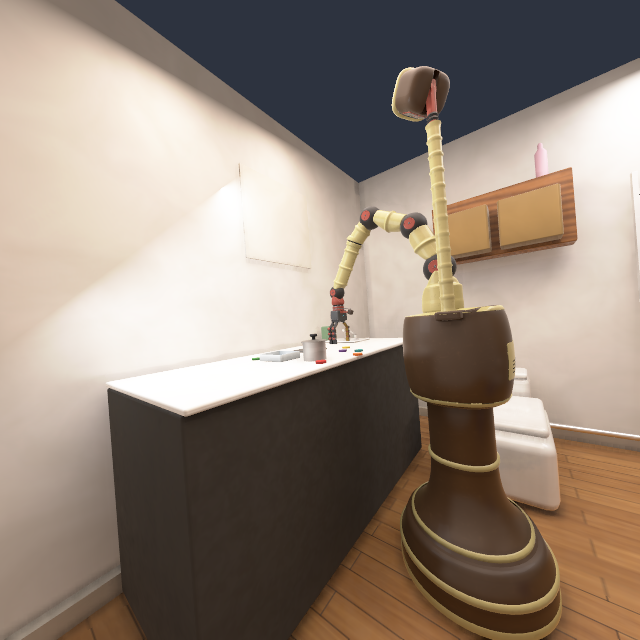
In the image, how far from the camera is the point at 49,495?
937 millimetres

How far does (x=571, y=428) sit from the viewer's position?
1855 millimetres

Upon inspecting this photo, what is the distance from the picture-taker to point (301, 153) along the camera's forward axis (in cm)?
219.1

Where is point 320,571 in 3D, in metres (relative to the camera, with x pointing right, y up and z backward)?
(0.002, -0.950, -0.967)

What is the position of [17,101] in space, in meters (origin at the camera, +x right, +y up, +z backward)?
(-1.103, 0.797, -0.934)

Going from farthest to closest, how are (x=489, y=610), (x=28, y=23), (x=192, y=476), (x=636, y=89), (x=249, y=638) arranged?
1. (x=636, y=89)
2. (x=28, y=23)
3. (x=489, y=610)
4. (x=249, y=638)
5. (x=192, y=476)

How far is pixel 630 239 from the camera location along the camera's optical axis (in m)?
1.734

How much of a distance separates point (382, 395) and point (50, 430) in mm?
1454

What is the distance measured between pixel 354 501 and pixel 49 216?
1.726 m

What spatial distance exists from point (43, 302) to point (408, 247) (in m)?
2.675

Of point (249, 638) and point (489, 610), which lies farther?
point (489, 610)

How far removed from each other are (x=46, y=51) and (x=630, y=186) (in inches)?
127.77

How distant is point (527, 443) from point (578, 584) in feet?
1.688

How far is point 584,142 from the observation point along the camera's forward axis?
6.055 ft

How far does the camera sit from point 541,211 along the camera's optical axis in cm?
170.7

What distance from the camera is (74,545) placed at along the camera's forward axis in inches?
38.57

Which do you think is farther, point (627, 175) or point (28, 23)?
point (627, 175)

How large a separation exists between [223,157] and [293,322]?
1172 mm

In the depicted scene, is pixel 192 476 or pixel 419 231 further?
pixel 419 231

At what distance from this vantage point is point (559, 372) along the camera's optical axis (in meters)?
1.985

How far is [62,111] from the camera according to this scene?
102.7 centimetres

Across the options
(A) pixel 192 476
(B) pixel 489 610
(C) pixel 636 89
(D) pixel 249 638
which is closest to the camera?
(A) pixel 192 476

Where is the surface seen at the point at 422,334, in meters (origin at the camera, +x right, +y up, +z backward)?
(0.385, -0.055, -0.963)
